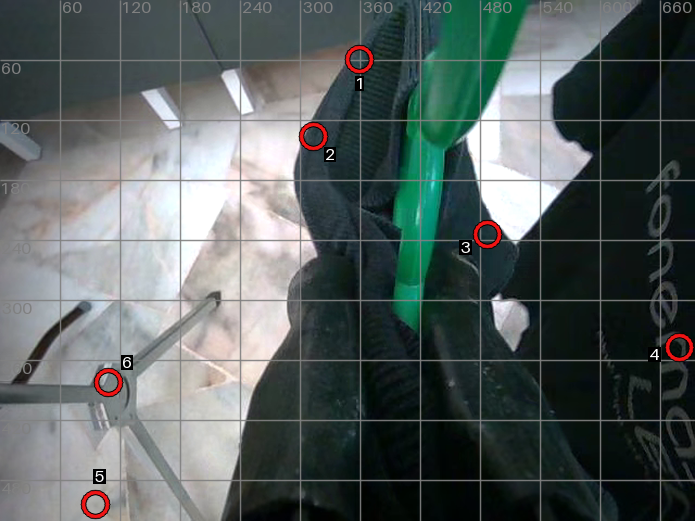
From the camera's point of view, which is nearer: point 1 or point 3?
point 1

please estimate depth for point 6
53.1 cm

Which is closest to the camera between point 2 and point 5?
point 2

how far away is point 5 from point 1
94.3 cm

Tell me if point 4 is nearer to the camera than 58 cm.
yep

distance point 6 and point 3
54.4 cm

